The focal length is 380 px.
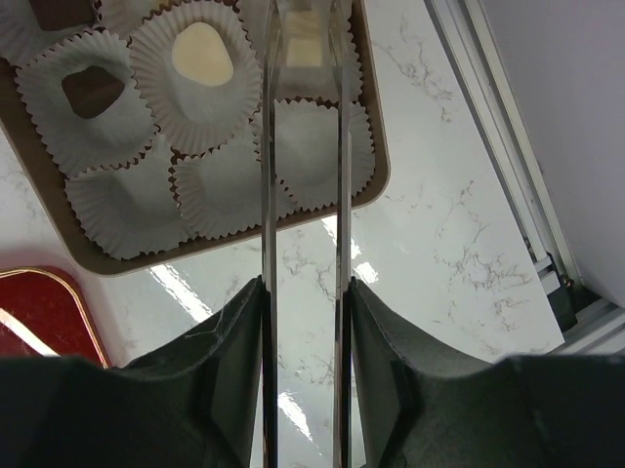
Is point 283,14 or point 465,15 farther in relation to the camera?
point 465,15

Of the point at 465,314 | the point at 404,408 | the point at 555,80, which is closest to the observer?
the point at 404,408

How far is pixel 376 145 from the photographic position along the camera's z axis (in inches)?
9.10

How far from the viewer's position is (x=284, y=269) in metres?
0.289

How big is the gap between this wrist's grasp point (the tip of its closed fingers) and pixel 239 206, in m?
0.127

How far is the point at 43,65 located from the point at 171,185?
0.089 meters

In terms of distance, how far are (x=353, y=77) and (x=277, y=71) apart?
0.146 ft

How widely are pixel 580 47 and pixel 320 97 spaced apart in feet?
0.534

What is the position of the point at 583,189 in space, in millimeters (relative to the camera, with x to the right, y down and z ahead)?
(227, -38, 314)

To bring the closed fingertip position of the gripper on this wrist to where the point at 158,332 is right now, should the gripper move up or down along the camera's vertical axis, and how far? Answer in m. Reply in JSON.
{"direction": "down", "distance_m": 0.054}

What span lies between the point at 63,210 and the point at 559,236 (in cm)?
41.0

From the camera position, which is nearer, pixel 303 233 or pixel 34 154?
pixel 34 154

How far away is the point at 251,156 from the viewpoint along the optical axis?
25.3cm

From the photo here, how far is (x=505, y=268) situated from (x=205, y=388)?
31.5cm

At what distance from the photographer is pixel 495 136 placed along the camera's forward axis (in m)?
0.297

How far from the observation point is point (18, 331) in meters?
0.269

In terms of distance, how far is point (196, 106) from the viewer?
0.221 meters

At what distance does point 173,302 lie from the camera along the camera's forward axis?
0.283m

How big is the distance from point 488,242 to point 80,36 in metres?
0.308

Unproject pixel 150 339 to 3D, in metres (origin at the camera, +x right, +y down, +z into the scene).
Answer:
(-0.122, 0.080, 0.290)

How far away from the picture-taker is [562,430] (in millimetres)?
30

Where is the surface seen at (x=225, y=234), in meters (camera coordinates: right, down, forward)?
(-0.052, 0.000, 0.233)

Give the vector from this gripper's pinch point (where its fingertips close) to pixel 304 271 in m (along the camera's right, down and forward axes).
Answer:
(-0.003, 0.007, 0.143)

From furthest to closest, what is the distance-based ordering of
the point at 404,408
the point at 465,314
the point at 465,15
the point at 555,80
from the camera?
the point at 465,314 → the point at 465,15 → the point at 555,80 → the point at 404,408

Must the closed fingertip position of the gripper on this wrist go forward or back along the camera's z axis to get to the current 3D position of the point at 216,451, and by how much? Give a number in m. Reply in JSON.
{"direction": "back", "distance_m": 0.075}

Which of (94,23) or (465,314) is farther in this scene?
(465,314)

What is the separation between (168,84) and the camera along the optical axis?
0.212m
